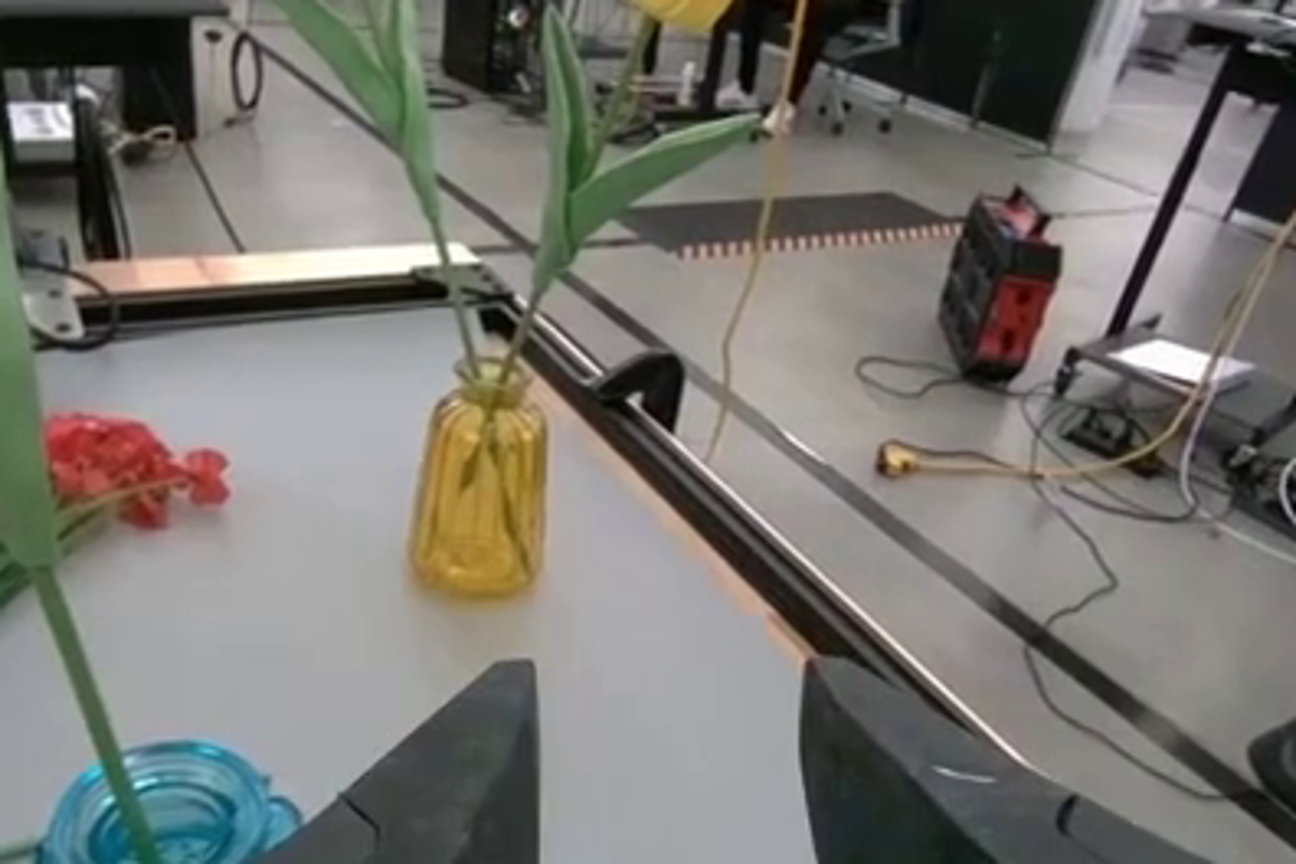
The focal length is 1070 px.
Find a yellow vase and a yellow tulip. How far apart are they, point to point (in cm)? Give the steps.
Yellow vase: pixel (486, 436), depth ≈ 48.9 cm
Yellow tulip: pixel (692, 4), depth ≈ 31.8 cm
Offset across the image ≈ 13.7 cm
Depth offset = 48.9 − 31.8 = 17.1 cm
Straight-line distance = √(offset across the image² + depth offset²) = √(13.7² + 17.1²) = 21.9 cm
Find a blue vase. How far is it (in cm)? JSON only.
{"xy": [217, 816], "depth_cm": 24.3}
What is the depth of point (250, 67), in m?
5.462
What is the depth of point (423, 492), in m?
0.518
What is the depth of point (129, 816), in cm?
22.7
